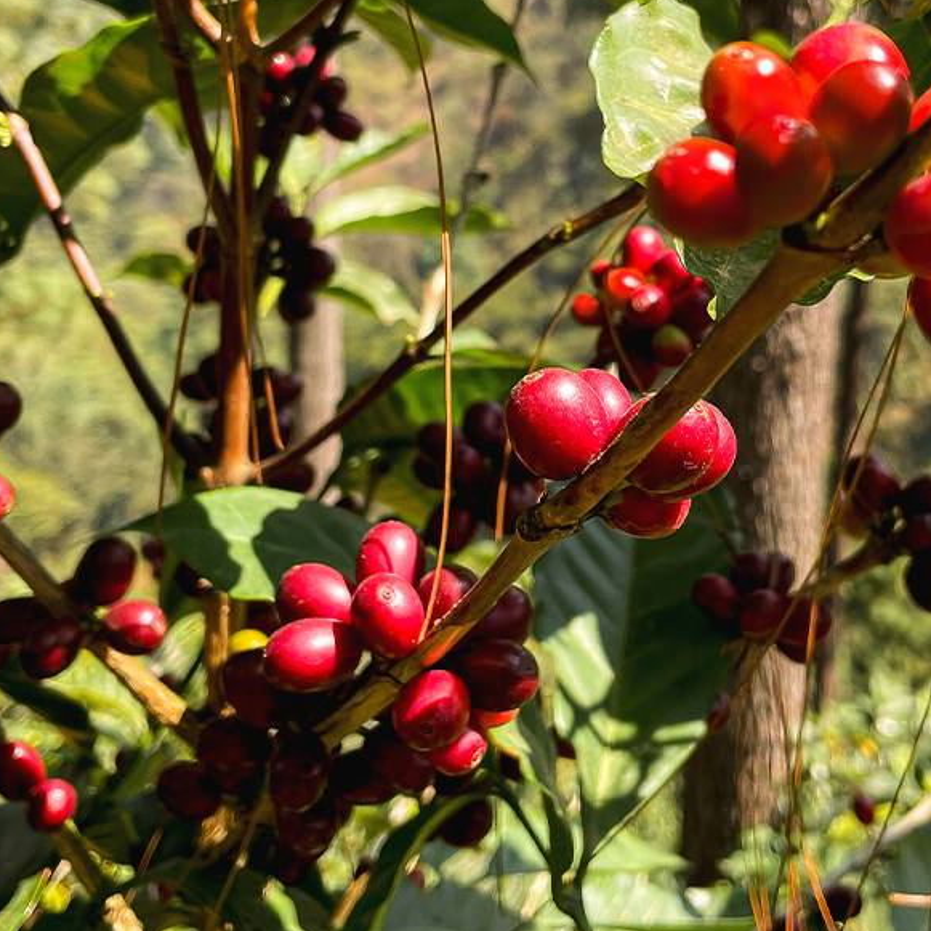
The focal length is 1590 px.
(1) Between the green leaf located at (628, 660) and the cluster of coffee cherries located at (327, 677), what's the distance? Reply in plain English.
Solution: About 4 inches.
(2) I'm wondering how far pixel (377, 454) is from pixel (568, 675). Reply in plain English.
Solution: About 3 inches apart.
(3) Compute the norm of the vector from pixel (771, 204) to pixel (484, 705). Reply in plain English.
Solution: approx 4 inches
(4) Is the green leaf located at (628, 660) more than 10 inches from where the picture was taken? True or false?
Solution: true
